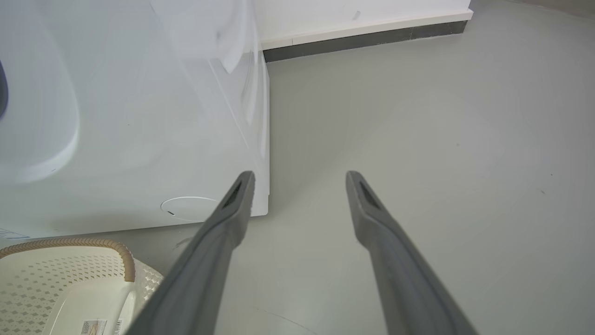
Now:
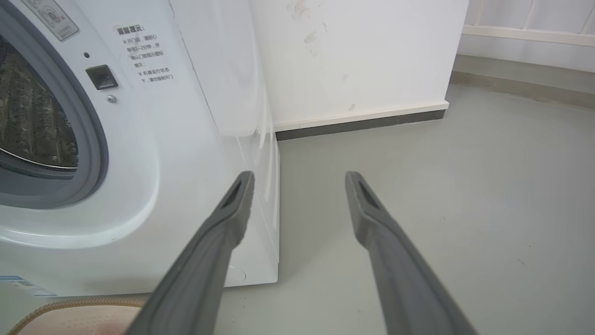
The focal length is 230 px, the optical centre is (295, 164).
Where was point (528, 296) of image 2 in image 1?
[543, 229]
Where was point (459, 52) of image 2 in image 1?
out of view
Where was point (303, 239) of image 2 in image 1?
[296, 171]
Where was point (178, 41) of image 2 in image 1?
out of view
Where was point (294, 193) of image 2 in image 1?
[285, 122]
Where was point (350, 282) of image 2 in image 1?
[347, 214]
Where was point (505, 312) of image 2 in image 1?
[516, 245]
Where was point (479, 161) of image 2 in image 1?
[501, 82]
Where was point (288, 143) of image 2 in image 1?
[278, 64]
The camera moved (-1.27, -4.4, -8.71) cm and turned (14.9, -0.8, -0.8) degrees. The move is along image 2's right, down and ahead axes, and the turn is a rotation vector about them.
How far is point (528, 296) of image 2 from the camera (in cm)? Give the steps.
Same point in image 1: (543, 229)
Lens distortion: too large to triangulate
Estimated depth ≈ 43.4 cm
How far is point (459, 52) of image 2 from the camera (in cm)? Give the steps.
Same point in image 1: out of view, so can't triangulate
Estimated depth ≈ 130.3 cm
